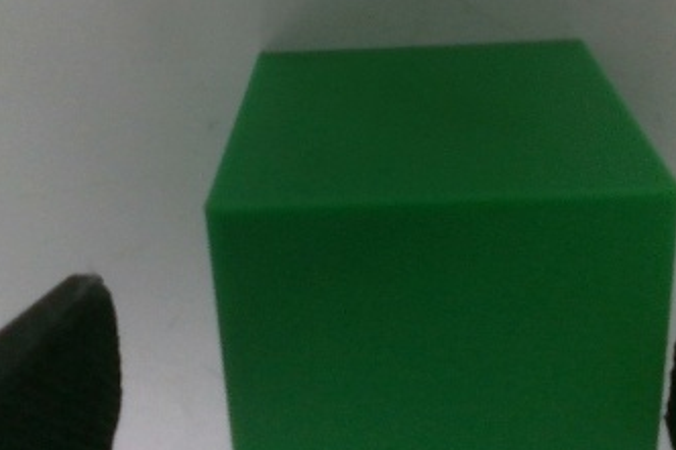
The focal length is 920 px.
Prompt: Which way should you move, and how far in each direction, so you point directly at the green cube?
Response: Needs 0 cm right and 3 cm up to point at the green cube.

